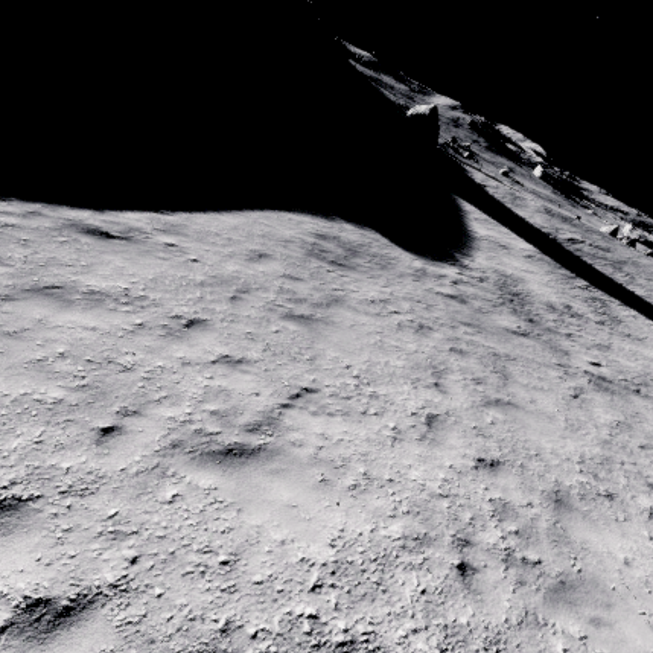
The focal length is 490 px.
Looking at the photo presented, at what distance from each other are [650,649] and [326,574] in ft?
12.2

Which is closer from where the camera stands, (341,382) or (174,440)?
(174,440)

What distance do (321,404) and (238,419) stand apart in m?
1.43

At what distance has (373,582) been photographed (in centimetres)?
485

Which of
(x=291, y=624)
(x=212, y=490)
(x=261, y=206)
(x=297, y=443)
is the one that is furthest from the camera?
(x=261, y=206)

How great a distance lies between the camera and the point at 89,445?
16.9 feet

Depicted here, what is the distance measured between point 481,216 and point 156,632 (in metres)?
32.3

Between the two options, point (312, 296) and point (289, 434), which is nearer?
point (289, 434)

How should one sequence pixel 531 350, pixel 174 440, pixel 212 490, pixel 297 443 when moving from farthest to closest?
pixel 531 350, pixel 297 443, pixel 174 440, pixel 212 490

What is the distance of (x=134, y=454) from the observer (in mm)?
5239

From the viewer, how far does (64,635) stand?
11.7ft

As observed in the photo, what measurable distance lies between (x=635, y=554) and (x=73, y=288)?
9.02 meters

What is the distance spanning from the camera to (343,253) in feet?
47.0

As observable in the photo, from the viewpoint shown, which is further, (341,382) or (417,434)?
(341,382)

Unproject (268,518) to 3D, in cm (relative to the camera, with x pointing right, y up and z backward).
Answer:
(-60, -198, -510)

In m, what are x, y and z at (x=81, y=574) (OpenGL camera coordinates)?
(-1.98, -2.00, -3.99)

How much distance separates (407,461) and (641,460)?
6056 millimetres

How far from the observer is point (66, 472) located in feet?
15.6

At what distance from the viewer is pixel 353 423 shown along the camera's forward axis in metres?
7.09

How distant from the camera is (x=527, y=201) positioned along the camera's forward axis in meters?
42.2

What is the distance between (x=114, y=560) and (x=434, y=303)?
1095cm

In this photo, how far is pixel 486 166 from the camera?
3001 inches

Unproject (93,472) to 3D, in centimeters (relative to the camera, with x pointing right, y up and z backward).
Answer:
(-232, -144, -486)
